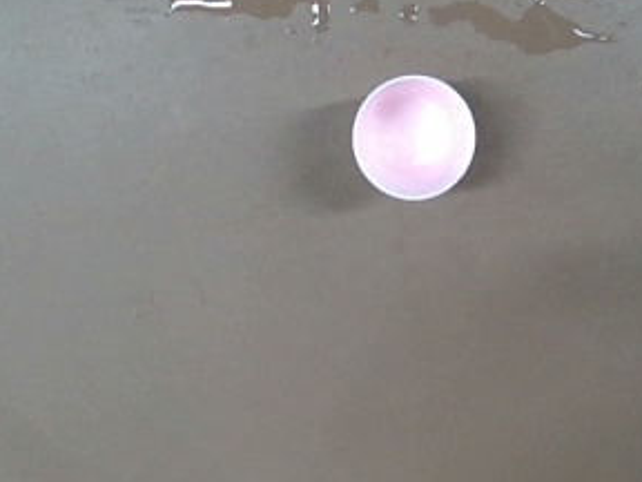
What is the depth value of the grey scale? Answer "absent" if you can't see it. absent
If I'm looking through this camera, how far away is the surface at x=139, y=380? 66.1 cm.
